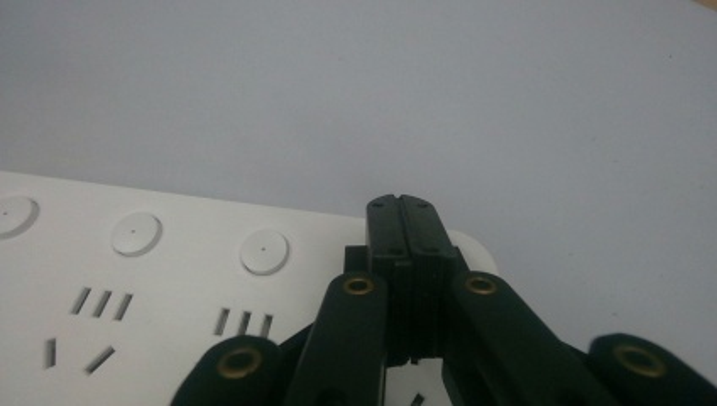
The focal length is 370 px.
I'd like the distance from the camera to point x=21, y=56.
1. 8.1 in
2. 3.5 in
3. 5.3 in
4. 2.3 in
1.
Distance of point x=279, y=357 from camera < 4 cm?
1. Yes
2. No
2.
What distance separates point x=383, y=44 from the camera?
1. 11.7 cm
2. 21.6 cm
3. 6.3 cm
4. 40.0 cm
2.
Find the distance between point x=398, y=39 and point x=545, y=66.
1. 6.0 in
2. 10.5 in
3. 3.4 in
3.
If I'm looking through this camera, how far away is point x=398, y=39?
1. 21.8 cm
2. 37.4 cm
1.
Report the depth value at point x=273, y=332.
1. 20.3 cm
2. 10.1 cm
2.
